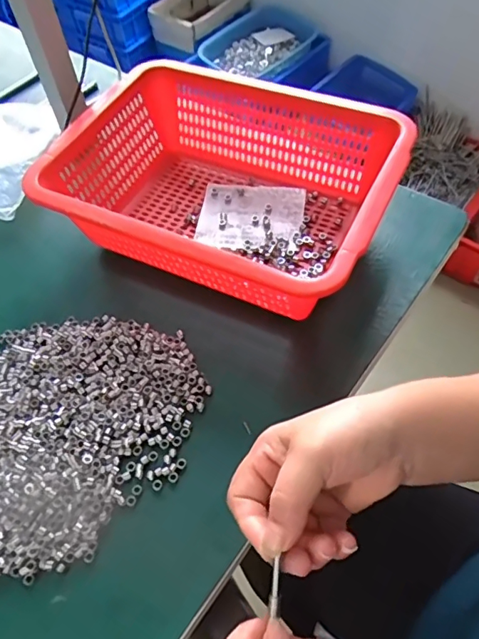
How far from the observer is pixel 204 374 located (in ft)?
1.42

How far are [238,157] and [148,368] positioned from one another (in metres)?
0.27

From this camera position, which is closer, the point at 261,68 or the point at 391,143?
the point at 391,143

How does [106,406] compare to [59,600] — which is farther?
[106,406]

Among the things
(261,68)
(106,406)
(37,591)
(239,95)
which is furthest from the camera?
(261,68)

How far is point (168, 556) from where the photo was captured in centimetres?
35.7

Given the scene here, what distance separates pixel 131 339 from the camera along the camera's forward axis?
17.91 inches

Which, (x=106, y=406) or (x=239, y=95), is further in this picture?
(x=239, y=95)

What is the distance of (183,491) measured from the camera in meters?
0.38

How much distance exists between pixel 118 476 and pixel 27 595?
9.7 cm

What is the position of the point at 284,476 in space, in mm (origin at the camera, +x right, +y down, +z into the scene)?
(26, 89, 284)

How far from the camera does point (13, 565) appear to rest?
0.35 meters

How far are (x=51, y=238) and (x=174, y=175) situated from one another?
157 mm

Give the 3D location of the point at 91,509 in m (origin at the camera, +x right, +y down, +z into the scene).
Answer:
(-0.110, 0.141, 0.371)

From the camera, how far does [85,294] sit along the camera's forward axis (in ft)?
1.66

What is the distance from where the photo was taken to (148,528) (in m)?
0.37

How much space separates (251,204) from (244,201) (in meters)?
0.01

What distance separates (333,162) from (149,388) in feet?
0.98

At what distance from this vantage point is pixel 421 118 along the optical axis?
1752 millimetres

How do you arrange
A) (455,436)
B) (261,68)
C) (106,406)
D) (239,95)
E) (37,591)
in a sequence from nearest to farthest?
(455,436)
(37,591)
(106,406)
(239,95)
(261,68)

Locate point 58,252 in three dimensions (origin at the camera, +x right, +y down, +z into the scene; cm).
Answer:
(-19.0, -7.0, 52.7)

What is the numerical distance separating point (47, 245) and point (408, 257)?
372 mm

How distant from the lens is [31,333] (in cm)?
47.0
